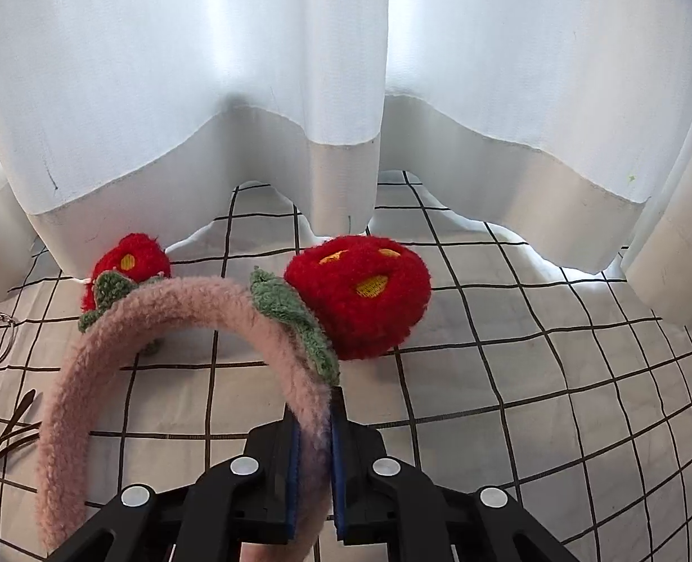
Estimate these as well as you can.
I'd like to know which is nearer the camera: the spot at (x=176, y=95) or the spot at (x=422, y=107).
spot at (x=176, y=95)
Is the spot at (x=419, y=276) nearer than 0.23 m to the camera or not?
Yes.
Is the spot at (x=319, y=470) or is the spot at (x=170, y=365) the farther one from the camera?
spot at (x=170, y=365)
